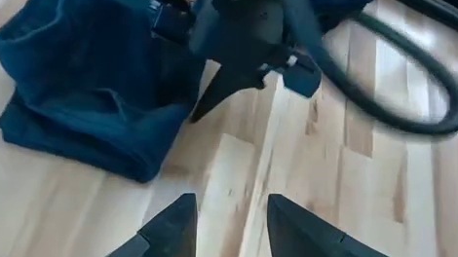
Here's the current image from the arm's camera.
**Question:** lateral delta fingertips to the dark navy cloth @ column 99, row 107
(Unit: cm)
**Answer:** 9.7 to the left

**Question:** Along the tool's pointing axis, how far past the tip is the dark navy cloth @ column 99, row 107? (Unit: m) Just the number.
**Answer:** 0.156

